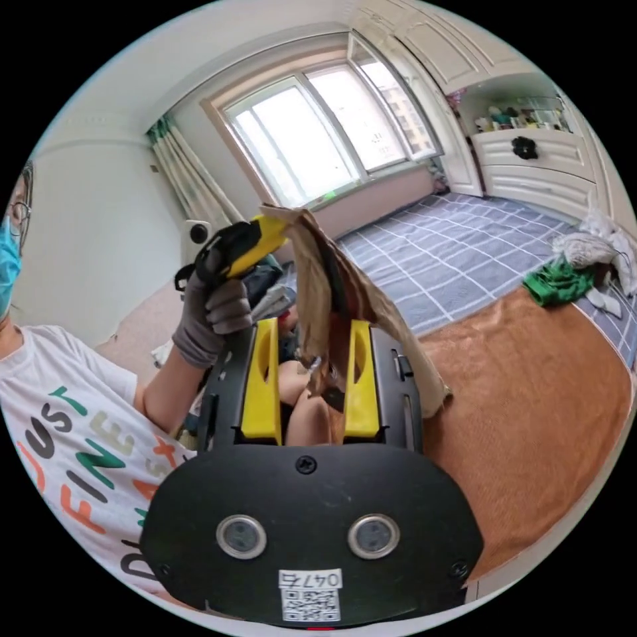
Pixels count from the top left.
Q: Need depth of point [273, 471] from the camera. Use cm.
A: 4.4
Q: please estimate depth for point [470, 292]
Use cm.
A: 72.0
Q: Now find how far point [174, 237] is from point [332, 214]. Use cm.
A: 185.3
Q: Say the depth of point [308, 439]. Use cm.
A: 44.2
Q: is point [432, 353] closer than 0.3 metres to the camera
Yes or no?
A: no
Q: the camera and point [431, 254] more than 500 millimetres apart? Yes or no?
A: yes
